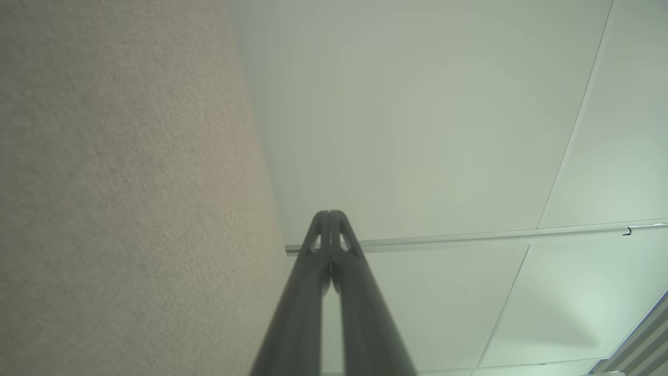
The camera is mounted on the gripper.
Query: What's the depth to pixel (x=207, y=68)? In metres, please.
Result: Around 0.277 metres.
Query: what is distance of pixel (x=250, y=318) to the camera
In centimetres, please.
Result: 33.8 centimetres from the camera.
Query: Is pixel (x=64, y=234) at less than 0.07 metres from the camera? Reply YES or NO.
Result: NO
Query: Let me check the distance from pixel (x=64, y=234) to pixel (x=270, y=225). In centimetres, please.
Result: Around 33.7 centimetres, point to point.
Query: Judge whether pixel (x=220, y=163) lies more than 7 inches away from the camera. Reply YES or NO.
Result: YES
